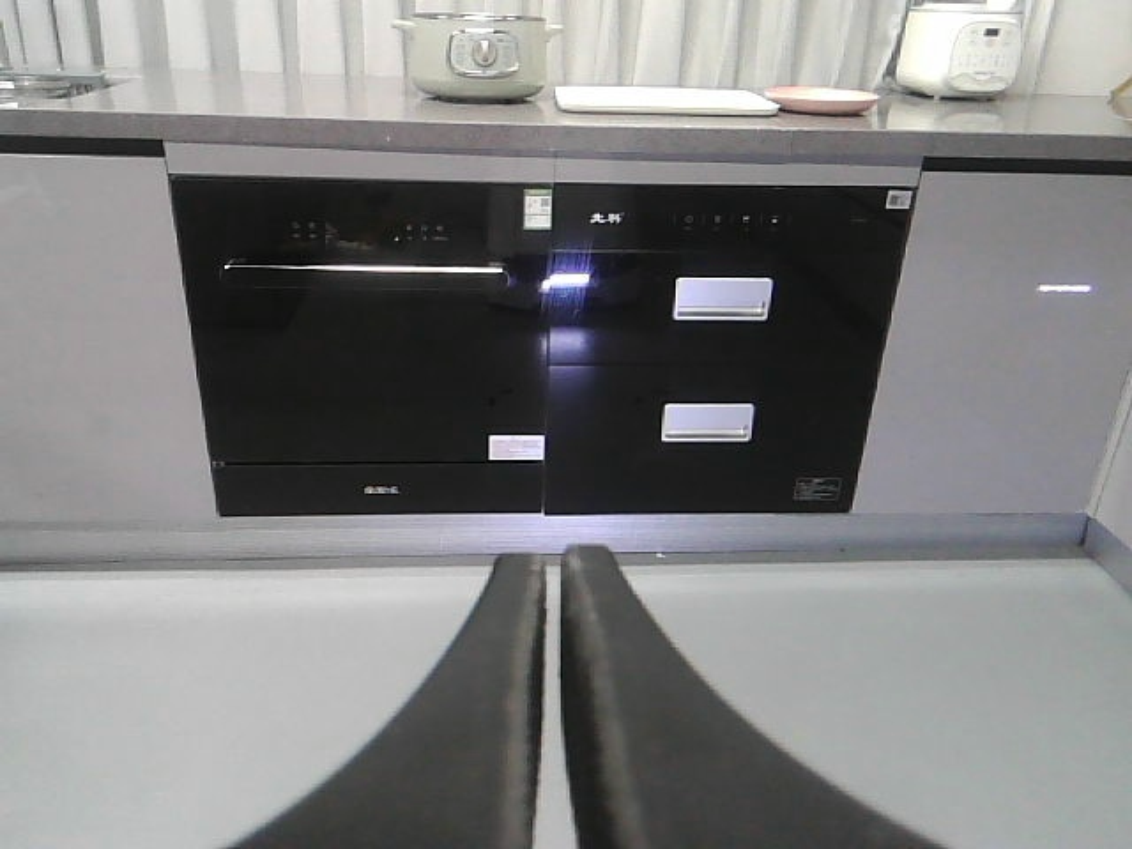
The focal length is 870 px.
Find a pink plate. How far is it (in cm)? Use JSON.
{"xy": [823, 101], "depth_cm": 148.4}
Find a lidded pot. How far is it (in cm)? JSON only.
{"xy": [476, 55], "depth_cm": 145.7}
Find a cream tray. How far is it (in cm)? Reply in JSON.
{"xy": [665, 101], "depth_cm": 158.4}
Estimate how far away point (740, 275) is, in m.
1.466
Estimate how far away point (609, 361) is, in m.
1.518
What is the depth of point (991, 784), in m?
1.235
